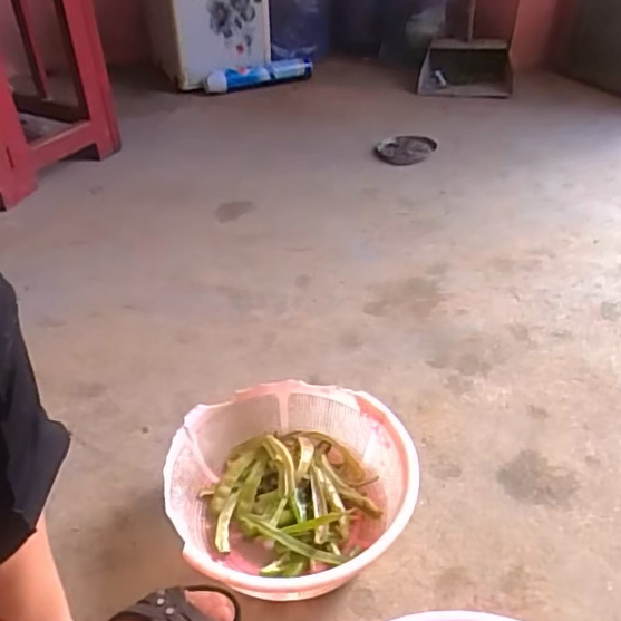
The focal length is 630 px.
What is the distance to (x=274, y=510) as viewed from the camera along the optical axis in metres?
0.745

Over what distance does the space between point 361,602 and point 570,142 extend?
1370 mm

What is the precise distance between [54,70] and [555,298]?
1237mm

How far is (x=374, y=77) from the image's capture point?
6.497 feet

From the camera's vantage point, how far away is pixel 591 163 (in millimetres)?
1535

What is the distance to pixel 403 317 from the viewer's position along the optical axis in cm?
108.2

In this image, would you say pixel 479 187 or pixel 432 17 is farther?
pixel 432 17

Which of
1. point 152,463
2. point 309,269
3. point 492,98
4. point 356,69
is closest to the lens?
point 152,463

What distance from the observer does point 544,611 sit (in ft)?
2.227

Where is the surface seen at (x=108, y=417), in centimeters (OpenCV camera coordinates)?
(-29.0, 15.4, 91.0)

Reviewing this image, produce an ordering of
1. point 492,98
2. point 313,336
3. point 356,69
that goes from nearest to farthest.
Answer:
point 313,336, point 492,98, point 356,69

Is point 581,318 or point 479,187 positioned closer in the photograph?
point 581,318

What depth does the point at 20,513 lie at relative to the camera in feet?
1.476

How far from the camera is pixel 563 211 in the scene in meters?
1.337

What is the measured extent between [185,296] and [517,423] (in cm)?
61.0

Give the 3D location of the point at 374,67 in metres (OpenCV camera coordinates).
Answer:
(0.208, -0.796, 2.089)

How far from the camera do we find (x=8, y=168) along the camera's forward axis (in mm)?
1334

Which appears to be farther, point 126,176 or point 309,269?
point 126,176

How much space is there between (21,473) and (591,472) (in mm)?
689

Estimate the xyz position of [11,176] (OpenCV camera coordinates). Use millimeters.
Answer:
(-622, -278, 1336)

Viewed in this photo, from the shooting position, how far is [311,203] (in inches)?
54.57

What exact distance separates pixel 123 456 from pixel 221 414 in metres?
0.159

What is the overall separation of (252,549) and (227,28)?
5.206 ft
